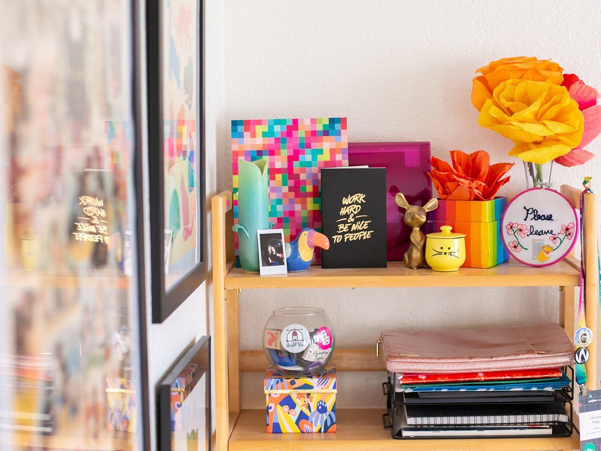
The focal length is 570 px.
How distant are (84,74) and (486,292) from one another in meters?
1.18

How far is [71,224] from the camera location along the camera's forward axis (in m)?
0.44

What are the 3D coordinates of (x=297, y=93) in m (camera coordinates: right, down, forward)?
(-0.01, -0.32, 1.39)

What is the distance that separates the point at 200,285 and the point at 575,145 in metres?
0.80

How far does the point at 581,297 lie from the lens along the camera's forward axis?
1.12 metres

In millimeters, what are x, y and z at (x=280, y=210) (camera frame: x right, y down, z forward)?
(-46, -33, 1289)

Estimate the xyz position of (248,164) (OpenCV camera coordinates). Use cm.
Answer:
(-10, -12, 115)

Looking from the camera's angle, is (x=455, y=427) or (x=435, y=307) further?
(x=435, y=307)

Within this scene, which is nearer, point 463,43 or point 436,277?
point 436,277

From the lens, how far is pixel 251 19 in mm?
1383

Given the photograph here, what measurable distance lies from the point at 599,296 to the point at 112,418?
0.98 m

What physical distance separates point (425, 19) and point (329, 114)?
12.6 inches

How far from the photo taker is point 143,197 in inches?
25.7

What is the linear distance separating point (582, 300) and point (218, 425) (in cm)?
76

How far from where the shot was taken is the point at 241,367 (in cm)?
143

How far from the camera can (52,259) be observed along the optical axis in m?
0.41

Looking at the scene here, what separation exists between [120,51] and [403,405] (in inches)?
37.0

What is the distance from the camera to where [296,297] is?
4.73 feet

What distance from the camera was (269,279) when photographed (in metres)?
1.13

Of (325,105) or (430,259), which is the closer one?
(430,259)

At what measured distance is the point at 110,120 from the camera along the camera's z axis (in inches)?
21.3
